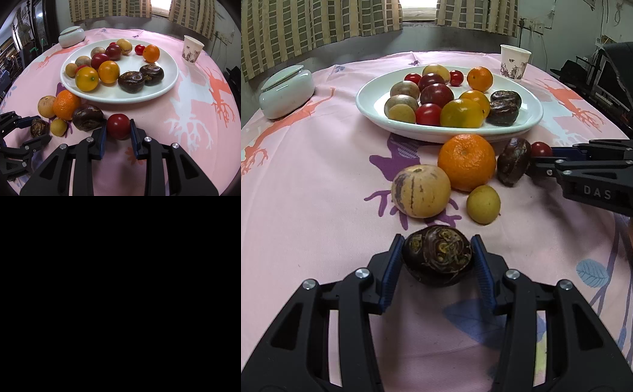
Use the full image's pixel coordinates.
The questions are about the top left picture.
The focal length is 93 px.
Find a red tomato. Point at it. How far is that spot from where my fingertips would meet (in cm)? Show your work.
Where the fingertips would meet: at (119, 124), depth ≈ 12.9 cm
Red tomato: at (118, 126), depth ≈ 10.1 cm
Forward = object depth - fingertip depth = 10.1 - 12.9 = -2.8 cm
Right of the fingertips ≈ -0.2 cm
Down from the fingertips ≈ -0.5 cm
Straight-line distance = √(forward² + right² + down²) = √((-2.8)² + (-0.2)² + (-0.5)²) = 2.9 cm
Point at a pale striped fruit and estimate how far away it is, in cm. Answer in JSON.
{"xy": [46, 106], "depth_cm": 11.3}
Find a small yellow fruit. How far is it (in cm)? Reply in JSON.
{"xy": [58, 127], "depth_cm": 10.5}
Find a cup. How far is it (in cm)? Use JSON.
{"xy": [191, 50], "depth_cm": 18.1}
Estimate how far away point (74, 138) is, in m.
0.115
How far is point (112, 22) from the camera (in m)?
0.747
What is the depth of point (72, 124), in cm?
12.6
